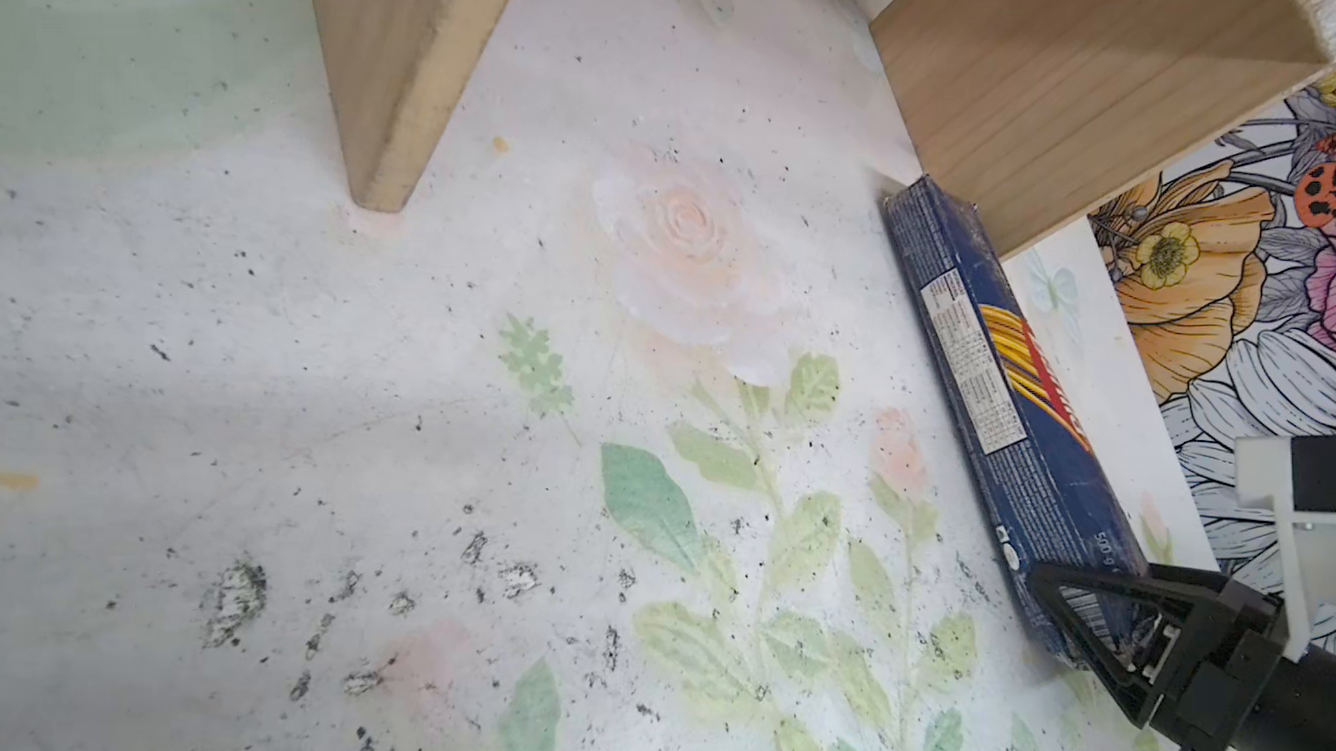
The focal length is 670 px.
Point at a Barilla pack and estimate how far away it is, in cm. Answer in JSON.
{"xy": [1056, 516], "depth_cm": 35.1}
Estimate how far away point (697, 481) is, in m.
0.259
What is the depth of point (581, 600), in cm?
21.4
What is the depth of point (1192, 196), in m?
0.693
